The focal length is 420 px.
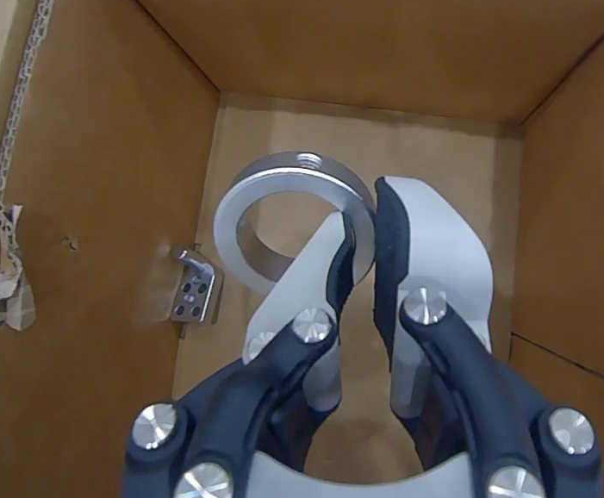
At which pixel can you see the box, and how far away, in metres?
(358, 41), 0.196 metres

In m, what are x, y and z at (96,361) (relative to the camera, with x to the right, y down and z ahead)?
(-0.098, 0.053, 0.218)

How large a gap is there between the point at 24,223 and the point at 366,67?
0.563ft

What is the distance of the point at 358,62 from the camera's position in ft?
0.710

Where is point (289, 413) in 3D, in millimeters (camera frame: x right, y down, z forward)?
(-3, 32, 84)

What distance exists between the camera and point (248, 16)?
0.194 metres

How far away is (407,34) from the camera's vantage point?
0.180m

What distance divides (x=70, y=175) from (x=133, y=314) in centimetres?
8.9

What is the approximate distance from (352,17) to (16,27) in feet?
0.420

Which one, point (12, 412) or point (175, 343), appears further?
point (175, 343)

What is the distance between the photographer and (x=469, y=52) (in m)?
0.183

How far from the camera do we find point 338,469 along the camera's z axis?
27.3 cm

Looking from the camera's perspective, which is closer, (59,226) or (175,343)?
(59,226)

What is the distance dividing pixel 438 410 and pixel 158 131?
8.41 inches

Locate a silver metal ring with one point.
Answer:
(244, 224)

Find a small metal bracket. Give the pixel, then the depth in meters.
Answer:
(195, 290), 0.282 meters

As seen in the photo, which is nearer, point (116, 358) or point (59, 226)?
point (59, 226)

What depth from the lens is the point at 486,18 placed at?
156 mm

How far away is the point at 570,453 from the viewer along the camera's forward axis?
2.44 inches

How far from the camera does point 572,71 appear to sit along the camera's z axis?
0.585 ft
